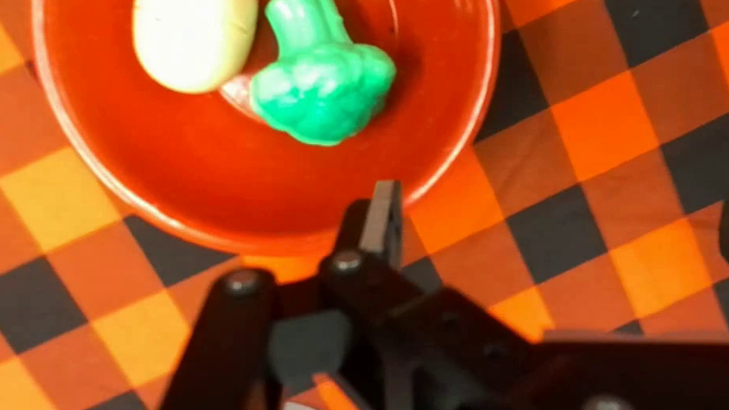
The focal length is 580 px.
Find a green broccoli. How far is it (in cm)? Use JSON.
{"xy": [320, 90], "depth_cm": 21.6}
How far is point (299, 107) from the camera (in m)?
0.219
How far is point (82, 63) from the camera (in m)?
0.218
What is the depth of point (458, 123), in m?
0.217
